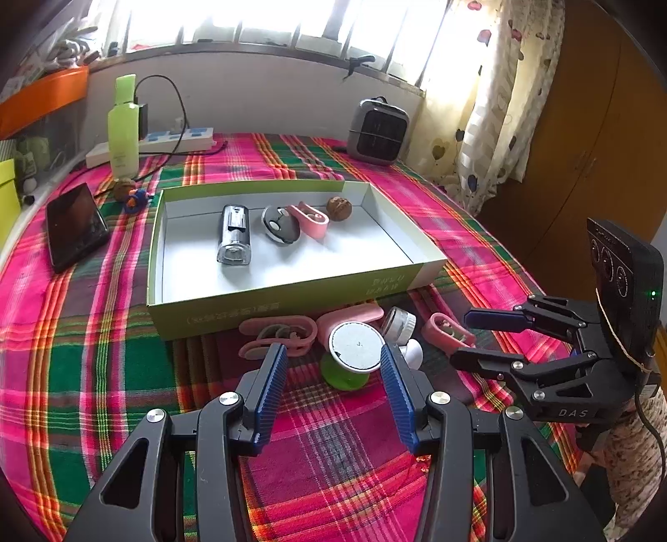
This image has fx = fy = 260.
<question>Looking at the brown walnut and the grey square heater, which would be longer if you measured them in real life?</question>
<answer>The grey square heater.</answer>
<question>Which way, left or right, should the white power strip be dragged across the image to reach the grey square heater?</question>
<answer>Right.</answer>
<question>in the picture, is the grey square heater down or up relative to the pink plastic clip?</question>
<answer>Up.</answer>
<question>hey, in this photo is the white power strip on the left or right side of the pink plastic clip?</question>
<answer>Left.</answer>
<question>Toward which side of the frame must the brown walnut be moved to get to the white power strip? Say left or right.</question>
<answer>Left.</answer>
